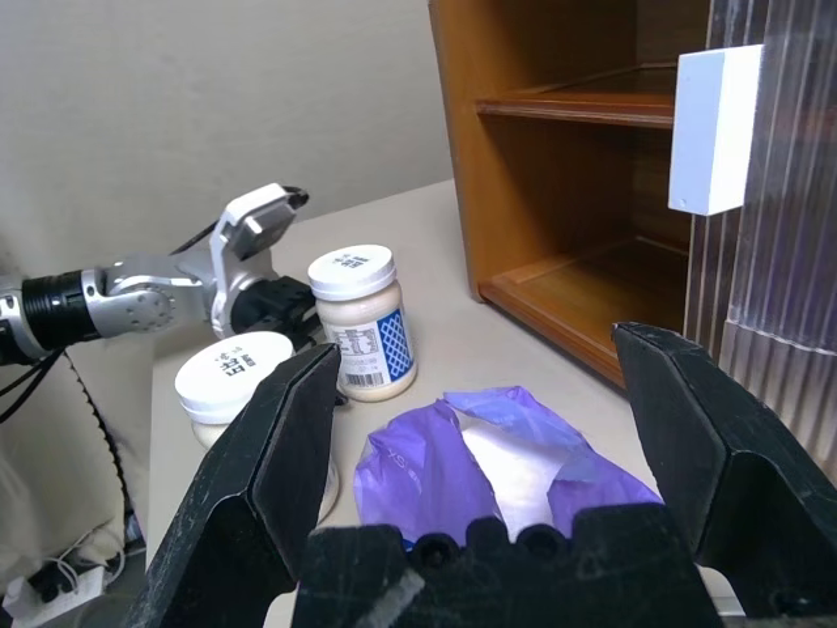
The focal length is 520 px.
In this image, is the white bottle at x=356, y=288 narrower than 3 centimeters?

no

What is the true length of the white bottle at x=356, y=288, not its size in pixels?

9.8 centimeters

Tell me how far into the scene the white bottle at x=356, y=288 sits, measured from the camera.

29.5 centimeters

